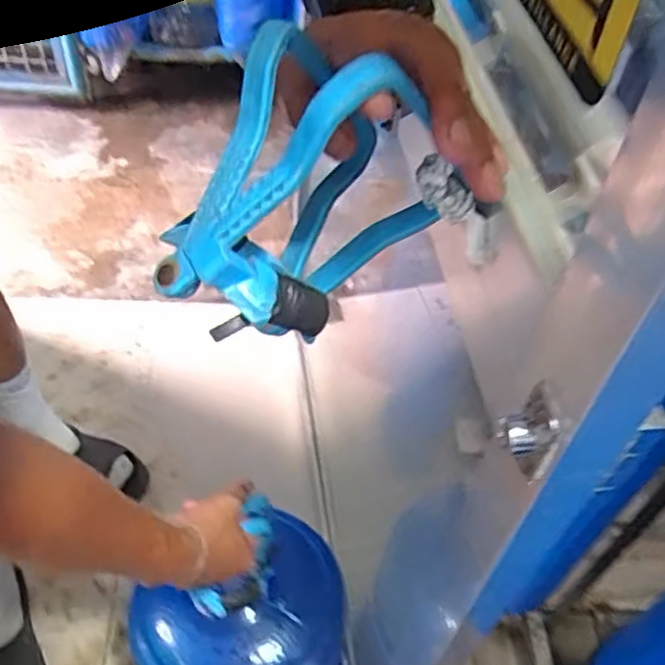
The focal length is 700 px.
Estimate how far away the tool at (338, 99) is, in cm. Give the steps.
Edge pixels: (367, 56), (233, 334)
Real size across the view ≈ 13.5 cm
Size in pixels = √((367 − 233)² + (334 − 56)²) = 309 px
Depth = focal length × real size ÷ size in pixels = 700 × 13.5 ÷ 309 = 30.6 cm
